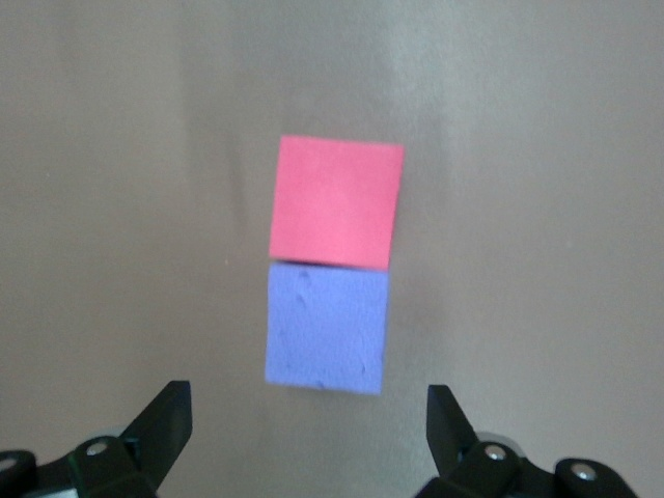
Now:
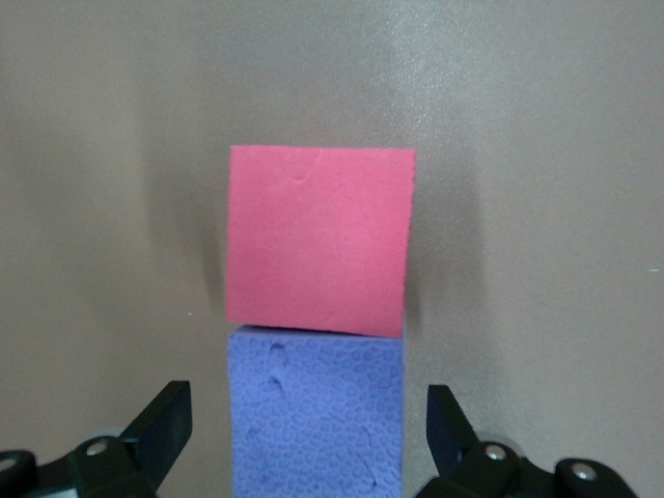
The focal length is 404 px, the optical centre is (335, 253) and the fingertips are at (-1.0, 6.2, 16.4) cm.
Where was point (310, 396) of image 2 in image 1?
[324, 309]
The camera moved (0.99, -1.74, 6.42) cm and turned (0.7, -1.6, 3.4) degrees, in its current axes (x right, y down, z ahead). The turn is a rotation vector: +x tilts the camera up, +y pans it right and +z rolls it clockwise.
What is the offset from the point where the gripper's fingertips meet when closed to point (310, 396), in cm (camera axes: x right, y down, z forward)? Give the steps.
Same point in image 1: (324, 309)
Lens distortion: small
Without the rotation = (324, 309) rotated by (-0.7, 1.6, -3.4) degrees = (339, 314)
Shift in y = 314 − 396 = -82 px
Pixels from centre = 314 − 253 = 61 px
Depth = (focal length × move down − pixels from centre × move ahead) / shift = (404 × (-1.74) − 61 × 6.42) / (-82) = (-702.96 − 391.62) / (-82) = -1094.58 / (-82) = 13.3 cm
Right of the camera = (x − centre x) × depth / focal length = (310 − 335) × 13.3 / 404 = -0.8 cm
Down from the camera = (y − centre y) × depth / focal length = (396 − 253) × 13.3 / 404 = 4.7 cm
Offset = (right, down, depth) − fingertips = (-0.8, 4.7, 13.3) − (-1.0, 6.2, 16.4) = (0.2, -1.5, -3.1) cm
If I closed now, would that point be between the fingertips? maybe
